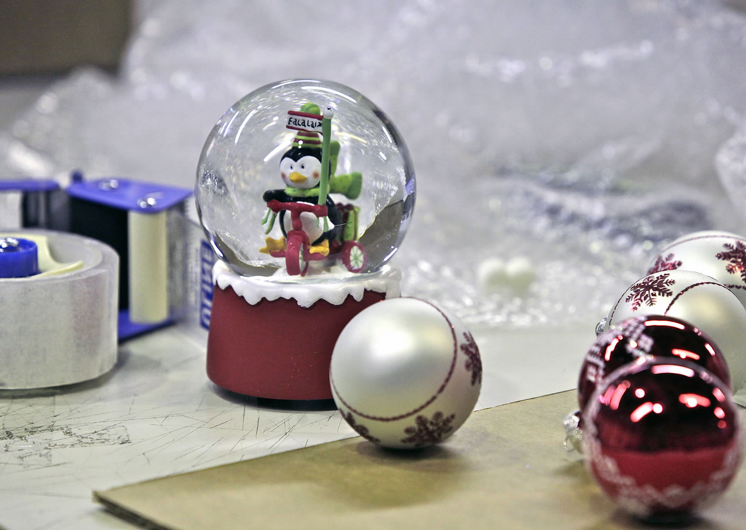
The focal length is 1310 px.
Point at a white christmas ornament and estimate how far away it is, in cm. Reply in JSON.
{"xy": [406, 372], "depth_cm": 51.1}
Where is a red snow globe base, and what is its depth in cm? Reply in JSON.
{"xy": [283, 332], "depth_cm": 58.0}
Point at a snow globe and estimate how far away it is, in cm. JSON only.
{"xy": [298, 231], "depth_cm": 58.5}
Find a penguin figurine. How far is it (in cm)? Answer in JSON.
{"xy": [308, 189], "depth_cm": 58.8}
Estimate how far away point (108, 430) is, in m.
0.571
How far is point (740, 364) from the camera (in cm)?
56.7
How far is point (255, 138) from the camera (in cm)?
60.7
